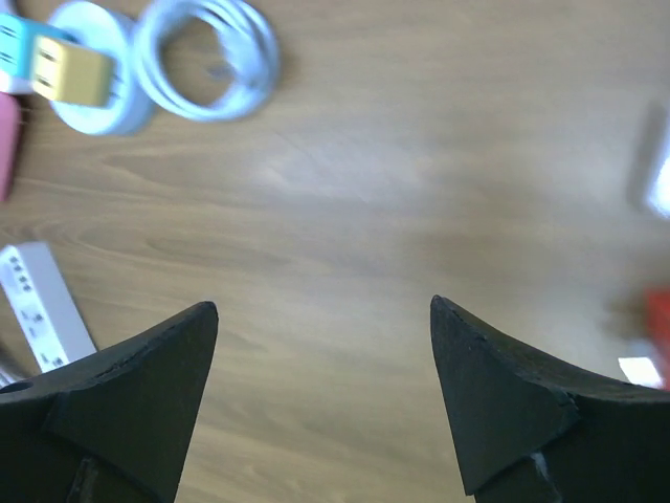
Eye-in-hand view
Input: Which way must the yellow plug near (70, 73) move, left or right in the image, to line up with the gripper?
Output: right
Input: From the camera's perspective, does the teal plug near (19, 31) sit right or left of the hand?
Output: left
